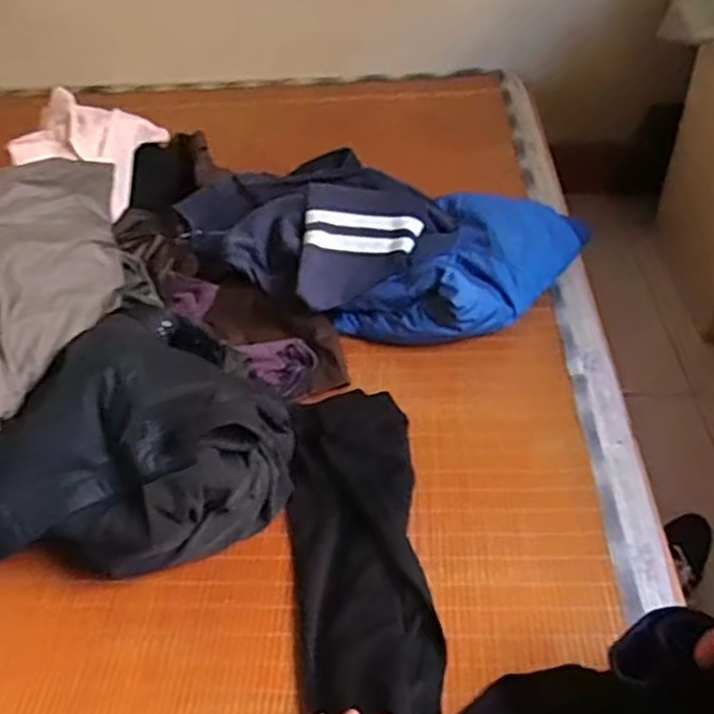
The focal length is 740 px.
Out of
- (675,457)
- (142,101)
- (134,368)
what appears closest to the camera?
(134,368)

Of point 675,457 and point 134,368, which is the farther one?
point 675,457

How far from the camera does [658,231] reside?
1787 mm

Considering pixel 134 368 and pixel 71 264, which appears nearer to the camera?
pixel 134 368

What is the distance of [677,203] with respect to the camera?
1688 mm

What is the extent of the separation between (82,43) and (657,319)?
1715mm

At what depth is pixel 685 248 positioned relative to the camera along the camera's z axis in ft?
5.604

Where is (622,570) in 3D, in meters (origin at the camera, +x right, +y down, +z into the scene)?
(0.279, 0.224, 0.776)

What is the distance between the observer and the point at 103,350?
2.675ft

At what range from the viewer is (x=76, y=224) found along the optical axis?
862 mm

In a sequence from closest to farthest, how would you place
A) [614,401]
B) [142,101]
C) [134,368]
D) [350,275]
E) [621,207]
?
[134,368] < [614,401] < [350,275] < [142,101] < [621,207]

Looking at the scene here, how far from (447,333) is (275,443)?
0.996ft

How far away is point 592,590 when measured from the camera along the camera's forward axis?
0.756 m

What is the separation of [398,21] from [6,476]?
1.627m

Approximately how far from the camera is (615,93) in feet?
5.637

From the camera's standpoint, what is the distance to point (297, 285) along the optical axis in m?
1.065

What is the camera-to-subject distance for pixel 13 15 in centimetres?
201.5

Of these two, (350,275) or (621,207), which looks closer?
(350,275)

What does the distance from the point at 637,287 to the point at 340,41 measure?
1.061m

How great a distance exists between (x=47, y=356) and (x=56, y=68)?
1.628 m

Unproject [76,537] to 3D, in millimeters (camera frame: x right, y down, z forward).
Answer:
(-283, 183, 744)

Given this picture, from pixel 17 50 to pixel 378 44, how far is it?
100.4cm

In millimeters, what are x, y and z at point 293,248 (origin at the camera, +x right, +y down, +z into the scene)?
(-92, -156, 1071)
